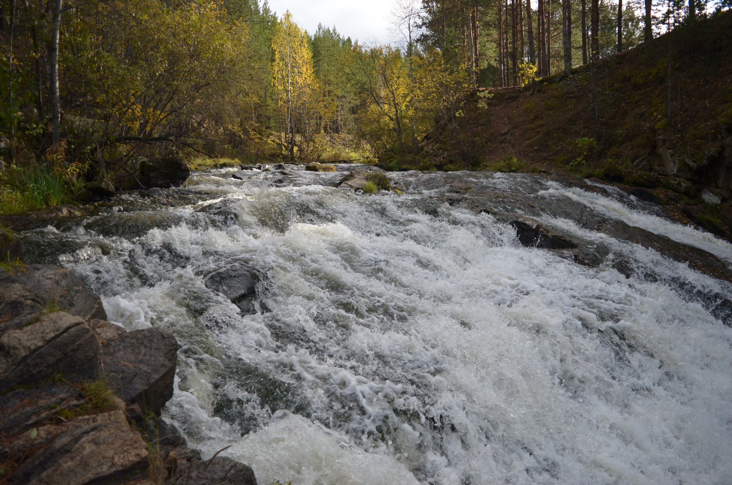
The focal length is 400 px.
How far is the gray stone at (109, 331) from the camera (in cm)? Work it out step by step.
Edges: (98, 340), (122, 326)
Real size ≈ 25.4 cm
Apparent size = √((122 − 98)² + (340 − 326)²) = 28 px
Depth = focal length × real size ÷ apparent size = 400 × 25.4 ÷ 28 = 362.9 cm
